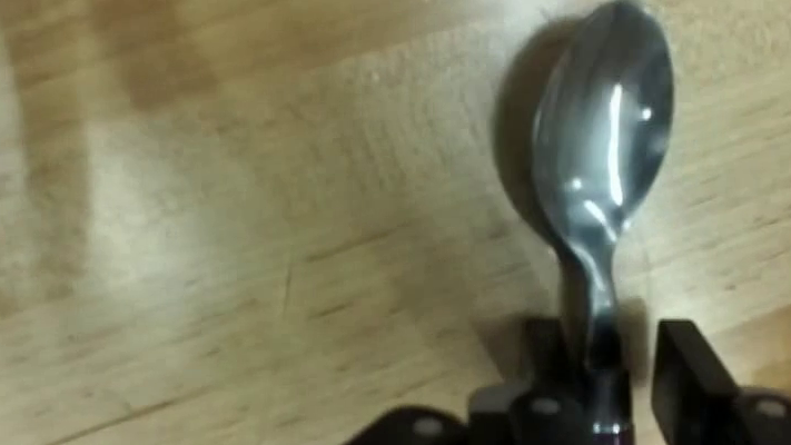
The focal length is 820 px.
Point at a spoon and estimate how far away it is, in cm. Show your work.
Pixel: (604, 109)
Endpoints: (532, 175), (644, 197)
Span in the image = √((644 - 532)² + (197 - 175)²) = 114 px
True span ≈ 2.2 cm
Depth = focal length · true span / span in the image = 820 · 2.2 / 114 = 15.8 cm
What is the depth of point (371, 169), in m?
0.155
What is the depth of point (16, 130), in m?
0.140
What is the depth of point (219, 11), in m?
0.143
